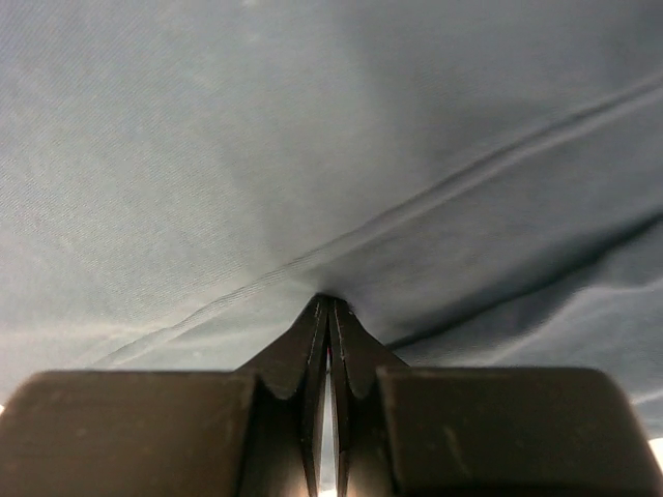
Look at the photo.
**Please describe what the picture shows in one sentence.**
The picture shows a close view of grey-blue fabric with a raised seam or fold running diagonally across it, with the dark jaws of a gripper at the bottom edge.

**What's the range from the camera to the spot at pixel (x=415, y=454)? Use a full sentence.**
The estimated depth of the spot at pixel (x=415, y=454) from the camera is 0.032 m.

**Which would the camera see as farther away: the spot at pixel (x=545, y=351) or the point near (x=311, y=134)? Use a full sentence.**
Of the spot at pixel (x=545, y=351) and the point near (x=311, y=134), the one sitting further away is the spot at pixel (x=545, y=351).

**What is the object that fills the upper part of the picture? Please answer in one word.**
Fabric

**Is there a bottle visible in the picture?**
No, there is no bottle visible.

